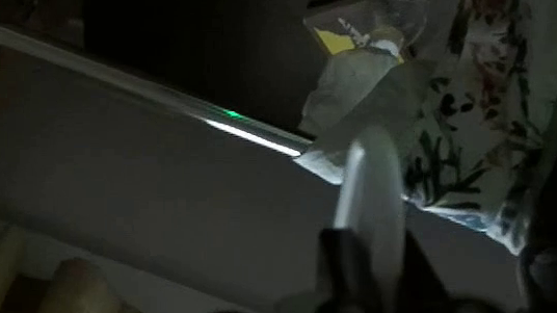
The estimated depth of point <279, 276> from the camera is 1.6 m.
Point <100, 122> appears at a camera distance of 1.7 m.
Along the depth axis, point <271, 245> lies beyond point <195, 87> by 0.3 m.
